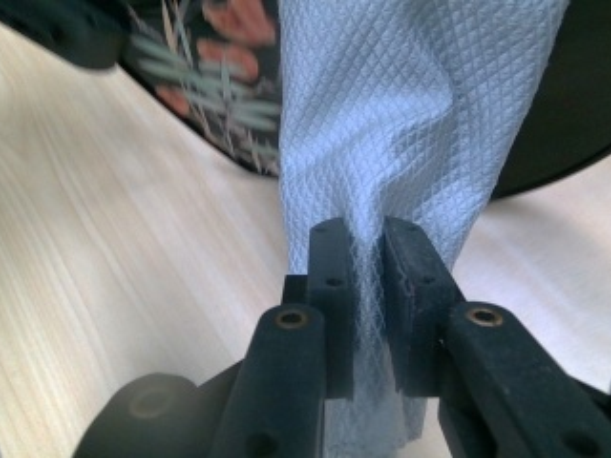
| the spot at pixel <207, 243> compared to the spot at pixel <596, 42>, nearer | spot at pixel <596, 42> |
| the spot at pixel <487, 86> compared to the spot at pixel <46, 208>, nearer | spot at pixel <487, 86> |
| the spot at pixel <373, 312> camera range (cm) | 9.3 |
| the spot at pixel <338, 277> z-depth (cm) | 7.9 |
